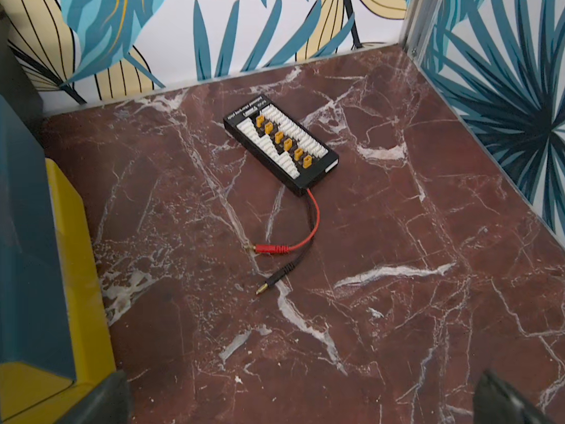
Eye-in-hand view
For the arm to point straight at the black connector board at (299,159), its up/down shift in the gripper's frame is 3in down.
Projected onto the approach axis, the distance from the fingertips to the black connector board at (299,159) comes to 13in.
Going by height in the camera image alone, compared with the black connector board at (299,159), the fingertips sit lower.
